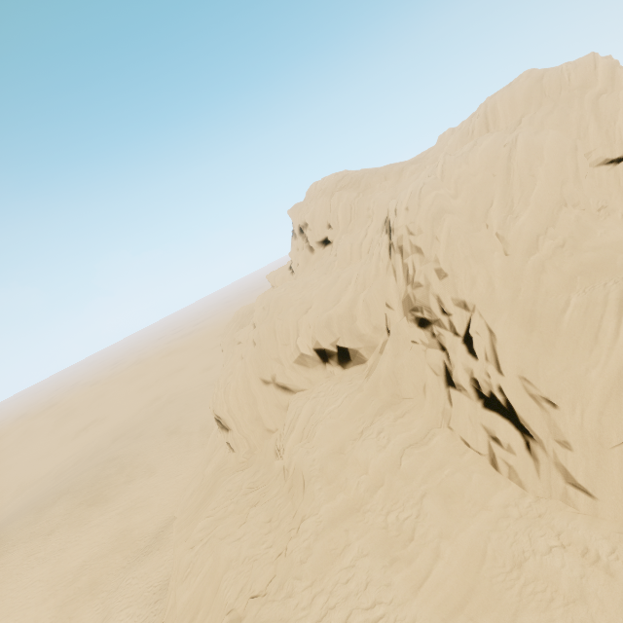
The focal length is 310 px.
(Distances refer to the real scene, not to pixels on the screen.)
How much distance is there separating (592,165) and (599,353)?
48.5 feet

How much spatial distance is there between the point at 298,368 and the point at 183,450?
38675 millimetres

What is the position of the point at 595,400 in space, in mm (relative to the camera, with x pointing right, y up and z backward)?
(9963, -3127, -10938)

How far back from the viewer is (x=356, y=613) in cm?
947

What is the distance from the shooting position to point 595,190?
18.7 metres

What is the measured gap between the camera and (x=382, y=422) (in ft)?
52.2

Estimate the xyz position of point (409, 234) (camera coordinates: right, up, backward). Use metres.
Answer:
(5.39, 4.27, -17.17)

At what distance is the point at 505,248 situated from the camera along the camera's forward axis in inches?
631

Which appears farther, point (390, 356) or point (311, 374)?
point (311, 374)

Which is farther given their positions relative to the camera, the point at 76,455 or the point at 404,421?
the point at 76,455

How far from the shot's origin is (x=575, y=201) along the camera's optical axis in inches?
681

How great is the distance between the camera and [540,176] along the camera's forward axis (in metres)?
17.8

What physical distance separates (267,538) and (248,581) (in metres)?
1.68

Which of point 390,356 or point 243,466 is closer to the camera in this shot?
point 390,356

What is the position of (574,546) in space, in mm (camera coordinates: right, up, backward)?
(8414, -7511, -9953)

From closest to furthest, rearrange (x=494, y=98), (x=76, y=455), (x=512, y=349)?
(x=512, y=349), (x=494, y=98), (x=76, y=455)

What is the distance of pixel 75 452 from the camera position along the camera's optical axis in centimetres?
7869

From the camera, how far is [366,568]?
34.6 ft

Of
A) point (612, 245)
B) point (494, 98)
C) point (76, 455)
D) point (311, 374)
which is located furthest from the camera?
point (76, 455)

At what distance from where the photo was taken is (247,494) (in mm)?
17844

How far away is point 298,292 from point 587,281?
15744 millimetres

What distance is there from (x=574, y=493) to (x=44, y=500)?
67602 millimetres

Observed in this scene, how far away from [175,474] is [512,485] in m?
43.4
